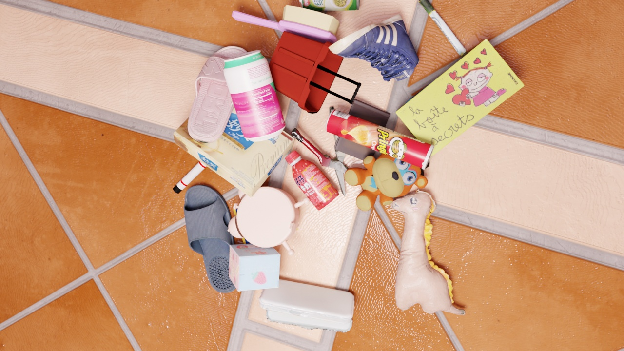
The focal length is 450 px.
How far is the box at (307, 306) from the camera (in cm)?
99.3
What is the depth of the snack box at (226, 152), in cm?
96.2
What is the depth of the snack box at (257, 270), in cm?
98.8
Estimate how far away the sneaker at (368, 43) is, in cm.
86.6
